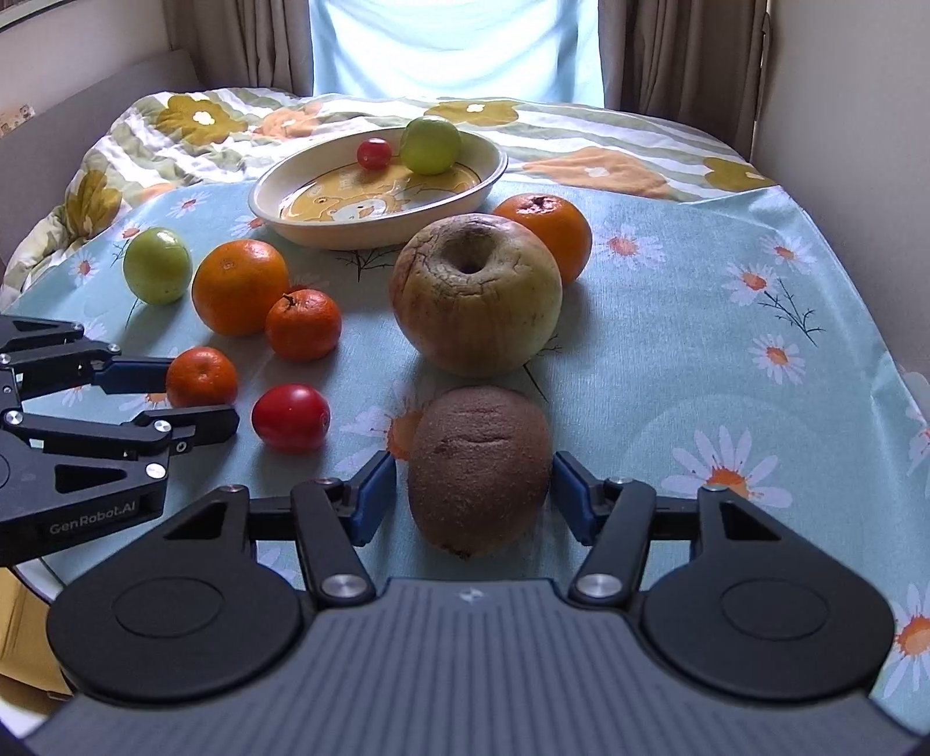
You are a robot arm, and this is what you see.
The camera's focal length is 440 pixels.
The brown fuzzy kiwi width? Use millimetres. Answer: 41
What is the depth value of the brown fuzzy kiwi? Use millimetres. Answer: 115
